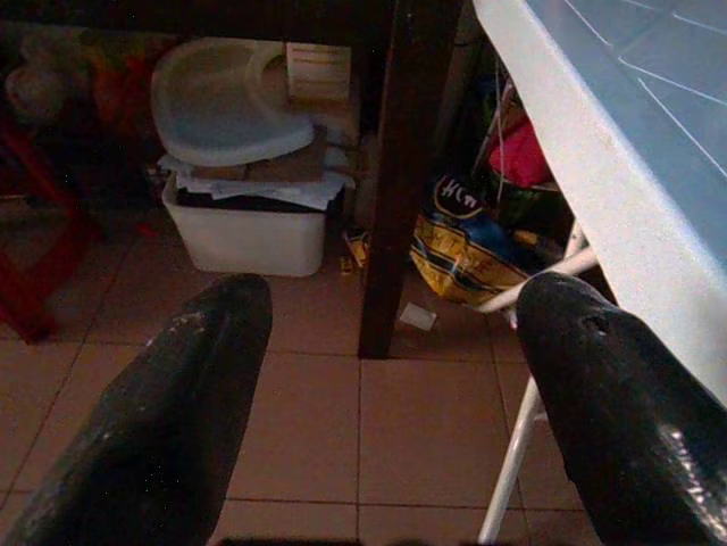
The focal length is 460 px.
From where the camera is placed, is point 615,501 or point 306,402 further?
point 306,402

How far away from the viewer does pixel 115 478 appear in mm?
55

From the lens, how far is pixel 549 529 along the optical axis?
2.417 feet

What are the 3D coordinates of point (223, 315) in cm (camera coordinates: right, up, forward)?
(-2.3, -0.7, 7.6)

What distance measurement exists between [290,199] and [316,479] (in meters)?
0.50

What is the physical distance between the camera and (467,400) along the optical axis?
34.10 inches

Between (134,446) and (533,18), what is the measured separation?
12.13 inches

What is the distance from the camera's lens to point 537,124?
0.870 ft

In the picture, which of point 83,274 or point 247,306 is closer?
point 247,306

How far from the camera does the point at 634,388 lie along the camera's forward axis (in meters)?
0.06

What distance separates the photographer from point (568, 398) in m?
0.08

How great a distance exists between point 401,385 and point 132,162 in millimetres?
790

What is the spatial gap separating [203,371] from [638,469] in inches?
2.39

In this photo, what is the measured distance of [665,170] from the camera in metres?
0.17

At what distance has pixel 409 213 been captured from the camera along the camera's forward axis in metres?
0.66

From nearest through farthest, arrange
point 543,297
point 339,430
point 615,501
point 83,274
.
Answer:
point 615,501, point 543,297, point 339,430, point 83,274

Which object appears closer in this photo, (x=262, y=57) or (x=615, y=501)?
(x=615, y=501)

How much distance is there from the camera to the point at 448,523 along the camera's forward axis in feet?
2.44

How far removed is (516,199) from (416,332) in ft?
1.16

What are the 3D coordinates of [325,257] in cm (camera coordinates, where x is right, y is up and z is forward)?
(-9.3, 3.5, 105.4)

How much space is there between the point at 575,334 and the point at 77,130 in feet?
3.94

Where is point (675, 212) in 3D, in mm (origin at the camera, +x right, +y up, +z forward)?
(107, 21, 159)

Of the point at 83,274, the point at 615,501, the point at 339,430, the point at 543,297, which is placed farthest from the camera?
the point at 83,274
